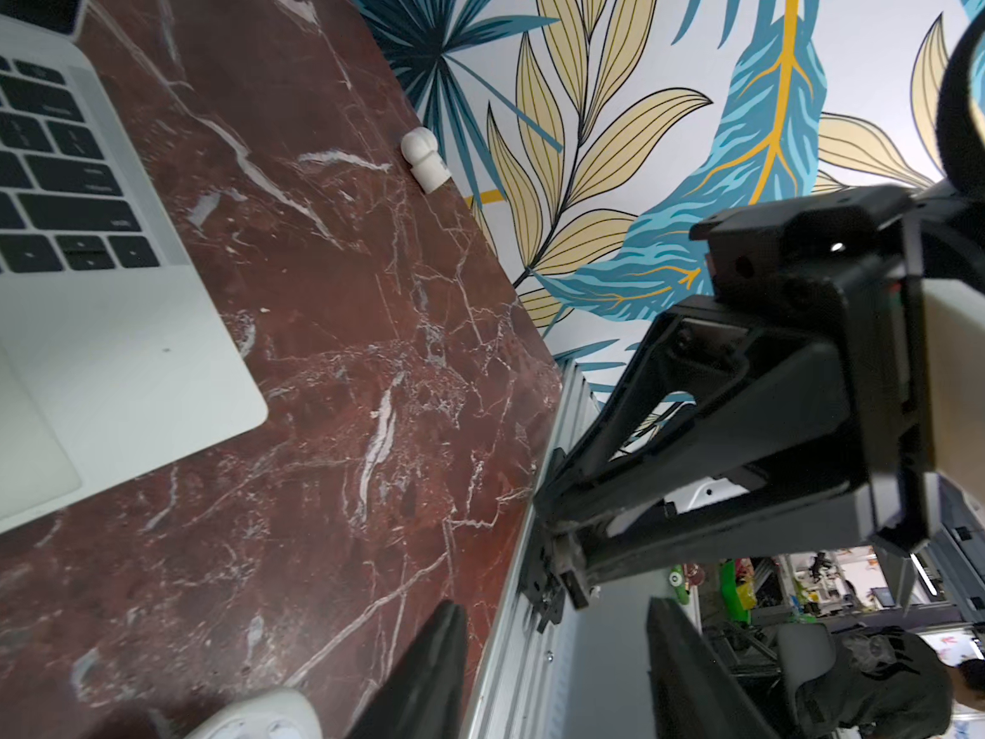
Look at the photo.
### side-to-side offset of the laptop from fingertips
8.2 inches left

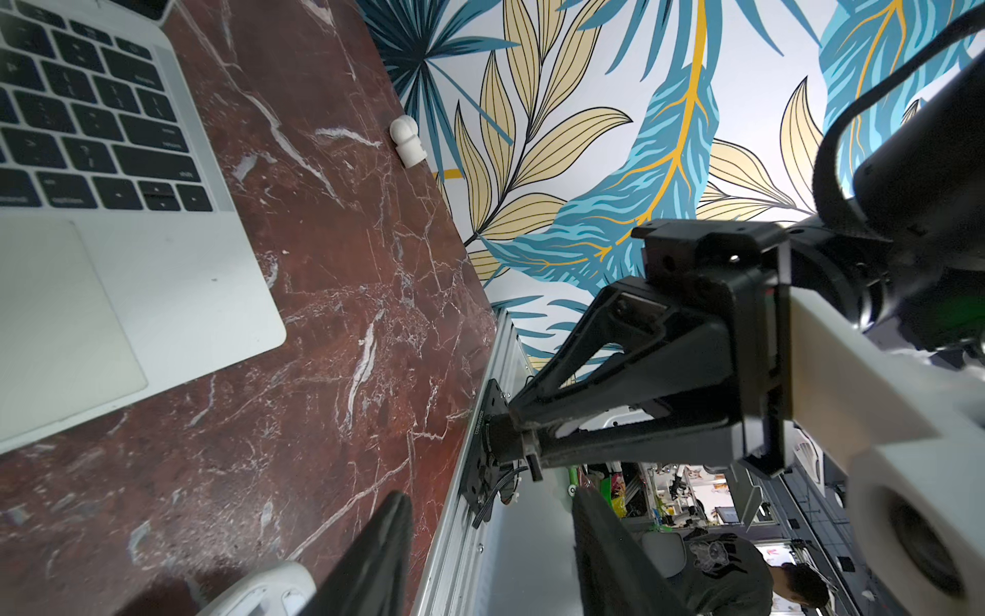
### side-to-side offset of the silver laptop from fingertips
7.5 inches left

